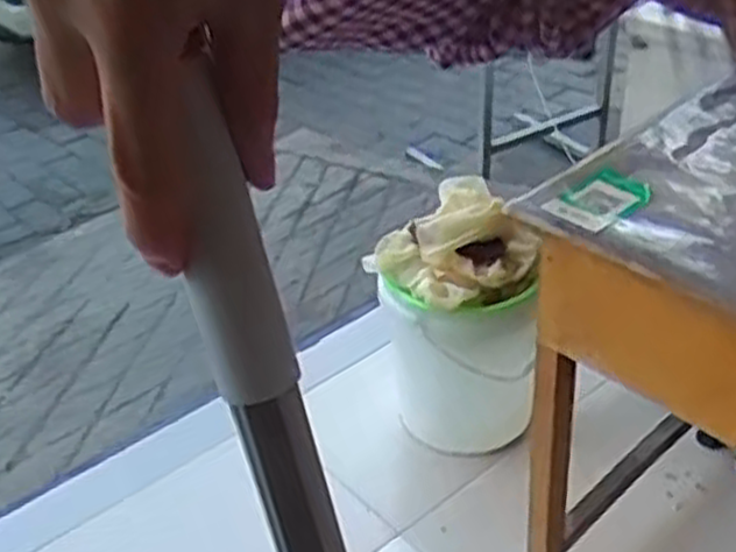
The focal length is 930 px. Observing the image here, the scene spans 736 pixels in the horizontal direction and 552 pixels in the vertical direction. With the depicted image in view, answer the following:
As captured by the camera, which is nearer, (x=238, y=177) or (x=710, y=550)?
(x=238, y=177)

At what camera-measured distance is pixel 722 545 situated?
1.560m

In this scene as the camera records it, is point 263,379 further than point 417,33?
No

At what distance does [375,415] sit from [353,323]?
8.48 inches

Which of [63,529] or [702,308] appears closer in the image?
[702,308]

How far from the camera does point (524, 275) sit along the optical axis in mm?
1637

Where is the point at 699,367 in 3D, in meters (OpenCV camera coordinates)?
(0.388, 0.107, 1.094)

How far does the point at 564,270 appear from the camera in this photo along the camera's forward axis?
106.5 cm

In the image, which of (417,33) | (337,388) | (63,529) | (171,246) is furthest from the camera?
(337,388)

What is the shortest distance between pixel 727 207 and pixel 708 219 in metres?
0.036

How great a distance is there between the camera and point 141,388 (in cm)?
207.7

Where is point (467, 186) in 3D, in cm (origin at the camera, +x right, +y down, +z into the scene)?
(17.8, -15.9, 166.9)

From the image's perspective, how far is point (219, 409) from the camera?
1.951 metres

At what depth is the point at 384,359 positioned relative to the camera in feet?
6.838

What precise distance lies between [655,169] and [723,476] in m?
0.806

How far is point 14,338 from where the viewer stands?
2.586m

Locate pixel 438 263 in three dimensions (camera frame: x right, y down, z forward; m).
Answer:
(0.119, -0.021, 1.584)

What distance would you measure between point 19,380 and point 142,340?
33.9cm

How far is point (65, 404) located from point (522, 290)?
44.51 inches

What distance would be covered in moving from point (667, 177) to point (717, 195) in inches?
3.38

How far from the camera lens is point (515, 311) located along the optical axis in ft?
5.271

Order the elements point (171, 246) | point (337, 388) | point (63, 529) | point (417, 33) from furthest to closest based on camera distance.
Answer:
point (337, 388) > point (63, 529) > point (417, 33) > point (171, 246)

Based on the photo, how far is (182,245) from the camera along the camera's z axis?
281mm
